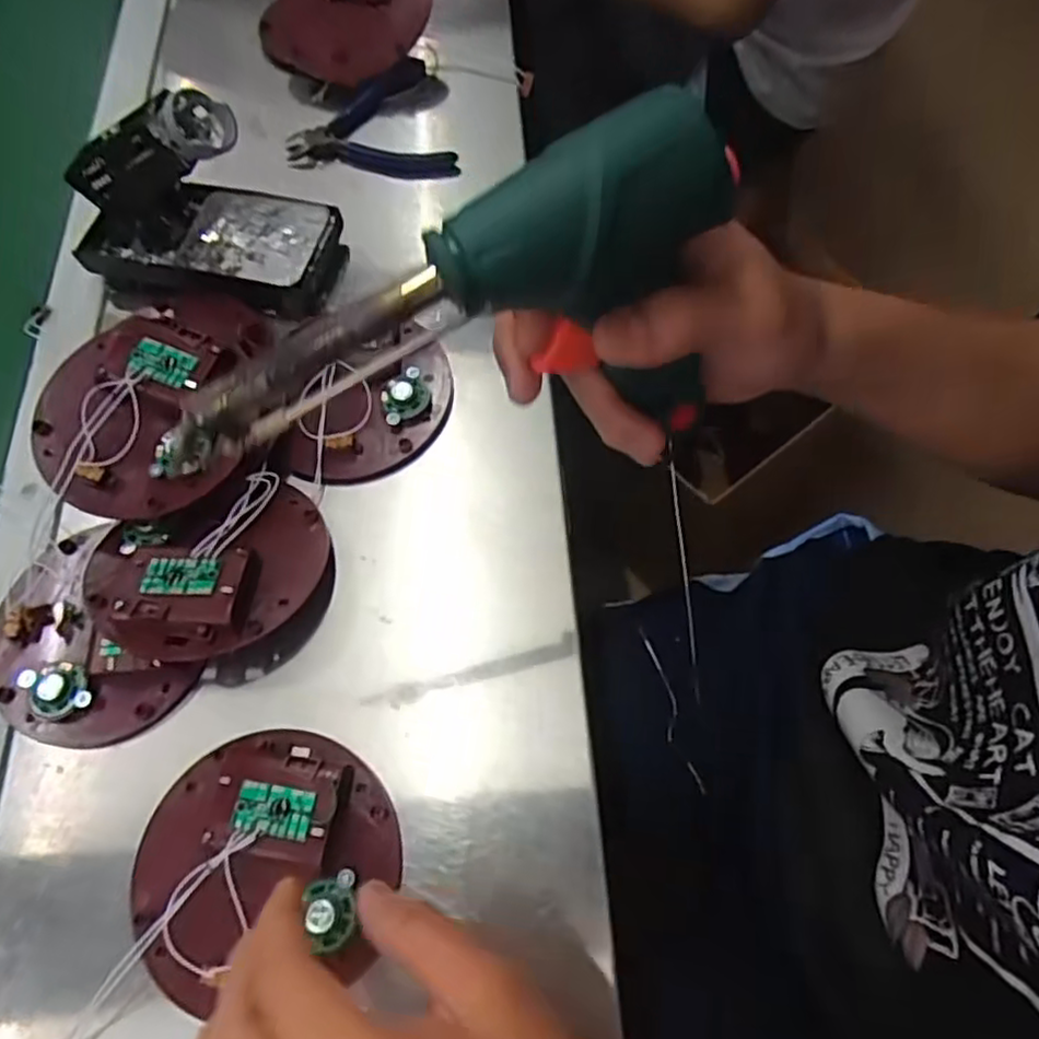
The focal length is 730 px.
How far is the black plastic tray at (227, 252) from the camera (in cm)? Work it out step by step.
Edges: (88, 229), (343, 266)
Actual size across the line of sight ≈ 17.5 cm
Apparent size = √((343 - 88)² + (266 - 229)²) = 258 px
Distance = focal length × actual size / apparent size = 730 × 17.5 / 258 = 49.5 cm
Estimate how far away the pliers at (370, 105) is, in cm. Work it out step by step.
Edges: (286, 153), (457, 153)
Actual size across the line of sight ≈ 13.0 cm
Apparent size = 457 - 286 = 171 px
Distance = focal length × actual size / apparent size = 730 × 13.0 / 171 = 55.5 cm
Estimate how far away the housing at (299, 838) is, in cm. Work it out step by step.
Edges: (204, 755), (204, 1020)
Actual size across the line of sight ≈ 12.2 cm
Apparent size = 1020 - 755 = 265 px
Distance = focal length × actual size / apparent size = 730 × 12.2 / 265 = 33.6 cm
